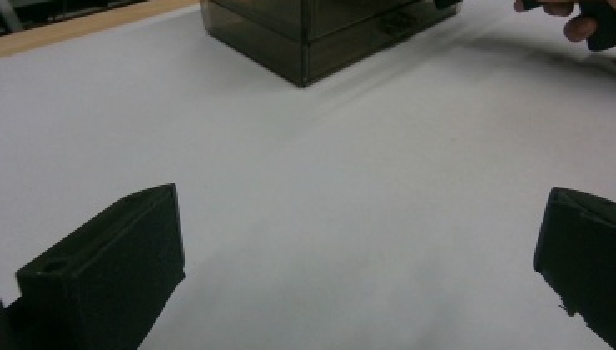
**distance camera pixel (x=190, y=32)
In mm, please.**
346 mm.

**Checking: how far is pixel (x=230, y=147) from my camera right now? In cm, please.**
23.0 cm.

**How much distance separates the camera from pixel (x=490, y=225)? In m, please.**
0.186 m.

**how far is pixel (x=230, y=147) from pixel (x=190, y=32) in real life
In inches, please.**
6.9 in.

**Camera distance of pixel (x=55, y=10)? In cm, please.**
147.2 cm.

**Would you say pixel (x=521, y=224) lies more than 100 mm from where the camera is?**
Yep.

